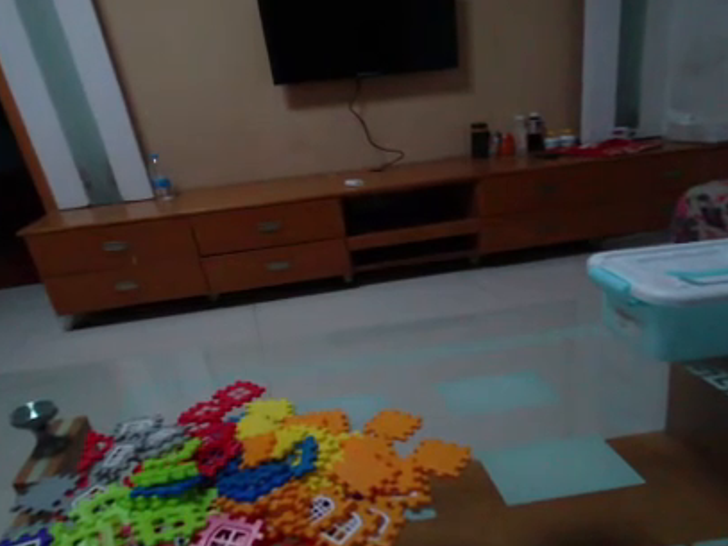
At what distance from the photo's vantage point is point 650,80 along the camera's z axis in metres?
2.525

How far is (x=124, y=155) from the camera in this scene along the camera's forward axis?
6.849 ft

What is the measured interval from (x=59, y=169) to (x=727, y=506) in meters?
2.219

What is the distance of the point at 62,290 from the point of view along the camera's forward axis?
1872mm

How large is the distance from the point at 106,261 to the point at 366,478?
161.4cm

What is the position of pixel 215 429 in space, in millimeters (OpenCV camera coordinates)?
(-161, 222, 608)

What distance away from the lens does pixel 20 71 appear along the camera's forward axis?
1.822m

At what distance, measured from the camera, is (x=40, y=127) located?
193.2 cm

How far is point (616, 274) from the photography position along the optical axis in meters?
0.720

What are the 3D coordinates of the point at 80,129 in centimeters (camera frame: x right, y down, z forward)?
(-104.3, -69.7, 199.8)

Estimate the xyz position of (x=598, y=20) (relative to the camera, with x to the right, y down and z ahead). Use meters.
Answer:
(0.977, -1.405, 2.388)

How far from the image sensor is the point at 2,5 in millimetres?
1688

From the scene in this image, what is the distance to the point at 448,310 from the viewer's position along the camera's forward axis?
2023 mm

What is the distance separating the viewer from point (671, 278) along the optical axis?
0.691m

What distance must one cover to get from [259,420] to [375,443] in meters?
0.137
